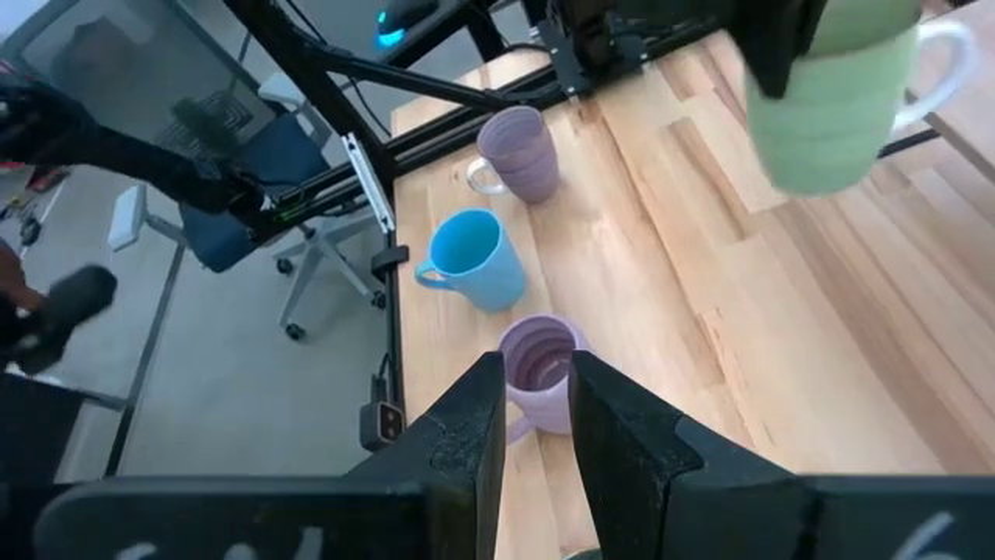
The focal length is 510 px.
how far and which way, in camera directions (left/right, up/down, forward/back), is the white handle at pixel (488, 189) from the bright blue ceramic mug at pixel (492, 269)? (in m) A rough figure will do.
Answer:
left 0.00 meters, up 0.11 meters, forward 0.12 meters
Is the bright blue ceramic mug at pixel (492, 269) narrow enough to fit between gripper fingers that open to 0.19 meters? True or false?
Answer:
true
vertically in the picture, does the white handle go down or up to reach the purple mug at pixel (540, 341)?
Answer:
down
